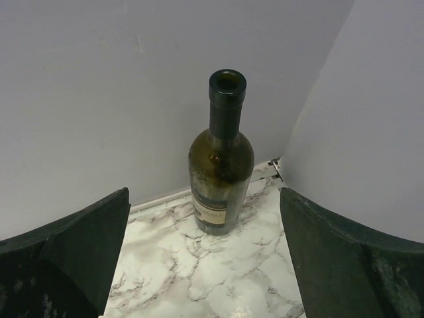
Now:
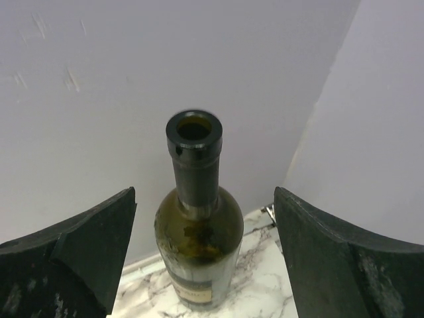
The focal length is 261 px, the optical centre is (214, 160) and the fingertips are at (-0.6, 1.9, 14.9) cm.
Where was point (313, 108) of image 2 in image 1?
[317, 74]
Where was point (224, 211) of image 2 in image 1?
[241, 147]
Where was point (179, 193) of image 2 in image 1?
[212, 129]
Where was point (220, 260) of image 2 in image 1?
[235, 184]
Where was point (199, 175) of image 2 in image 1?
[227, 115]
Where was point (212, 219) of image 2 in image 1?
[232, 151]
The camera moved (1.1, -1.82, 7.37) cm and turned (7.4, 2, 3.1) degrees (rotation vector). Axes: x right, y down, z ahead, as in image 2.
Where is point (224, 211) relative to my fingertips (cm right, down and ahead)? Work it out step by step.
In image 1: (241, 147)
Lens distortion: small
Corrected for the turn = (241, 147) rotated by (-7.4, -2, -3.1) degrees = (232, 180)
Shift in y = 180 - 211 = -31 px
Pixels from centre = 180 - 160 = 20 px
Depth = (focal length × move down - pixels from centre × move ahead) / shift = (261 × (-1.82) - 20 × 7.37) / (-31) = (-475.02 - 147.4) / (-31) = -622.42 / (-31) = 20.1 cm
Right of the camera = (x - centre x) × depth / focal length = (224 - 214) × 20.1 / 261 = 0.8 cm
Down from the camera = (y - centre y) × depth / focal length = (211 - 160) × 20.1 / 261 = 3.9 cm
From the fingertips = (right, down, depth) - fingertips = (0.8, 3.9, 20.1) - (-0.6, 1.9, 14.9) = (1.4, 2.0, 5.2) cm
Would the fingertips close on that exact spot? no
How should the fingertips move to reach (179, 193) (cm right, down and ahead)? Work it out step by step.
In image 1: (212, 129)
Lens distortion: small
Corrected for the turn = (212, 129) rotated by (-7.4, -2, -3.1) degrees = (202, 163)
Shift in y = 163 - 193 = -30 px
Pixels from centre = 163 - 160 = 3 px
Depth = (focal length × move down - pixels from centre × move ahead) / shift = (261 × (-1.82) - 3 × 7.37) / (-30) = (-475.02 - 22.11) / (-30) = -497.13 / (-30) = 16.6 cm
Right of the camera = (x - centre x) × depth / focal length = (179 - 214) × 16.6 / 261 = -2.2 cm
Down from the camera = (y - centre y) × depth / focal length = (193 - 160) × 16.6 / 261 = 2.1 cm
From the fingertips = (right, down, depth) - fingertips = (-2.2, 2.1, 16.6) - (-0.6, 1.9, 14.9) = (-1.6, 0.2, 1.7) cm
Would the fingertips close on that exact spot? maybe
